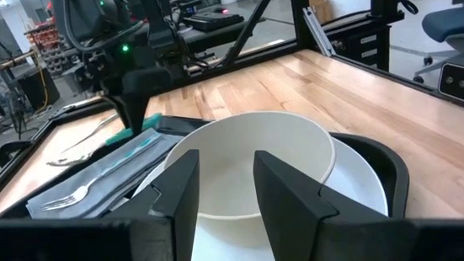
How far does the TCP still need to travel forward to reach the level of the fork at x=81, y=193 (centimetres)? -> 24.1 cm.
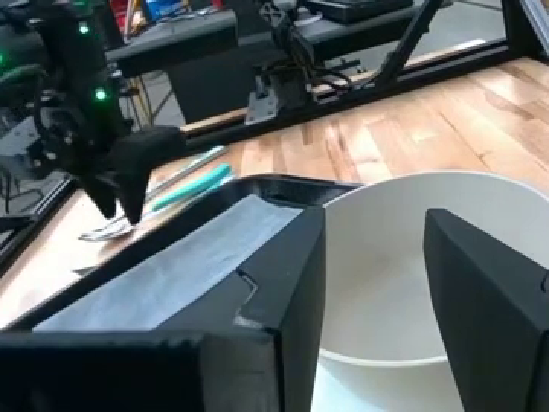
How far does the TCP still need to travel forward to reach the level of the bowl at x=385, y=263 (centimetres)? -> 19.8 cm.
